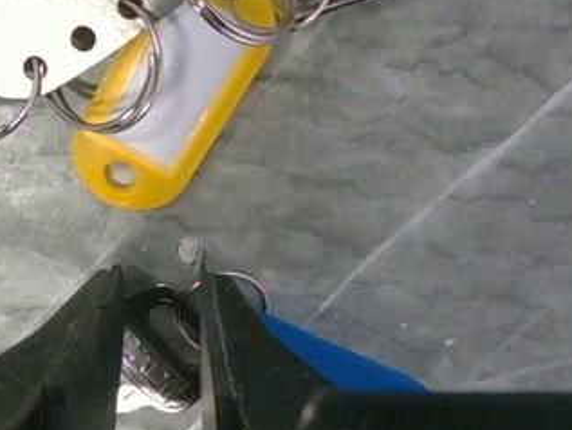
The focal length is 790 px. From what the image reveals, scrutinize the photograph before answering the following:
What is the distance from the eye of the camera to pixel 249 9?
0.128 meters

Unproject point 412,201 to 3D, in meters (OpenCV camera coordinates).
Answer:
(0.023, -0.003, 0.150)

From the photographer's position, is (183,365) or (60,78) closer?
(60,78)

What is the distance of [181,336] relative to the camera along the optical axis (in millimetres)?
154

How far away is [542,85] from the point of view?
144 millimetres

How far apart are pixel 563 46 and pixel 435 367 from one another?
0.222 ft

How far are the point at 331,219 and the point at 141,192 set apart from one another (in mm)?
36

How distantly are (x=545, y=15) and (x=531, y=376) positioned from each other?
0.242 ft

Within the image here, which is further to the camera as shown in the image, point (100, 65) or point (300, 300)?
point (300, 300)

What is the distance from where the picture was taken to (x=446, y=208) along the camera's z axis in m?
0.152

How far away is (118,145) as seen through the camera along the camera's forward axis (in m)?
0.137

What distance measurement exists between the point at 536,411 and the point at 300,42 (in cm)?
10.8

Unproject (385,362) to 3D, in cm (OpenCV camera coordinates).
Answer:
(2.0, 3.0, 16.4)

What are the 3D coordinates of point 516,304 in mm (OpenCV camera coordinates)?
(45, 17, 162)

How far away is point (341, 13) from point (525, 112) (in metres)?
0.038

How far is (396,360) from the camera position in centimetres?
16.4

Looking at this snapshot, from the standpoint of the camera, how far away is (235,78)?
0.132 meters

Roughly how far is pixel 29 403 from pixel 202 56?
2.71 inches

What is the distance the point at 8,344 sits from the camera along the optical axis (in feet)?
0.506

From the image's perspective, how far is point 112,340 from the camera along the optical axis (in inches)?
4.80
